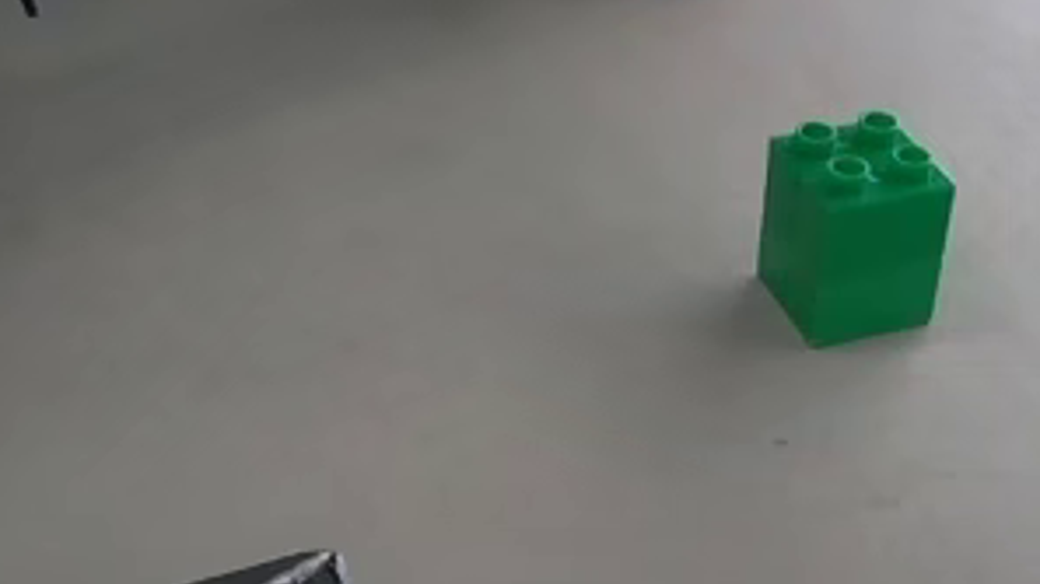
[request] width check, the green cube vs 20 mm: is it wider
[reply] Yes.
